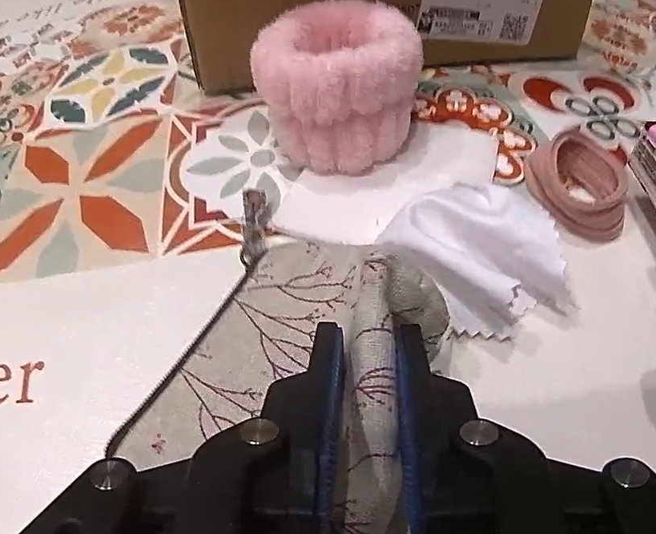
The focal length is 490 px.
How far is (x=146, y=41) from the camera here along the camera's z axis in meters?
0.293

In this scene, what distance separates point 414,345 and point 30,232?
6.77 inches

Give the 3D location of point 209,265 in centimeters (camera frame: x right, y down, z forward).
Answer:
(-4.3, 0.0, 17.5)

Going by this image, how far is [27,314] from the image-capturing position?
16.2 cm

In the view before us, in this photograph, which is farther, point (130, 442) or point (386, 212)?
point (386, 212)

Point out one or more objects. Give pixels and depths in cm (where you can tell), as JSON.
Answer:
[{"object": "grey floral fabric pouch", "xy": [294, 319], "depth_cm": 14.9}, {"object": "white cloth", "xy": [478, 251], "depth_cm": 14.9}, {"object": "fluffy pink band", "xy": [338, 99]}]

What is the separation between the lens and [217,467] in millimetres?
73

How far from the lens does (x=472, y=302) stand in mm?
150

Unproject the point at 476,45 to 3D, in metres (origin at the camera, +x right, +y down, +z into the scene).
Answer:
(0.080, -0.120, 0.241)

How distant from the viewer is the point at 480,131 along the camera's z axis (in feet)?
0.705

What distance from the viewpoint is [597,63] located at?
0.262 metres

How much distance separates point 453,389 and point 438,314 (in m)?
0.039

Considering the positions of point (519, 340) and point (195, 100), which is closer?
point (519, 340)

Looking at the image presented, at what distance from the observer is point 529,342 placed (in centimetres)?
15.0

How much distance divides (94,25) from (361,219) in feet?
0.963

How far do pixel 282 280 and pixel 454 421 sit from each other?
8.5 cm

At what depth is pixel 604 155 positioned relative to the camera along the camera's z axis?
183 millimetres

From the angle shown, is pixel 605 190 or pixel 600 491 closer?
pixel 600 491
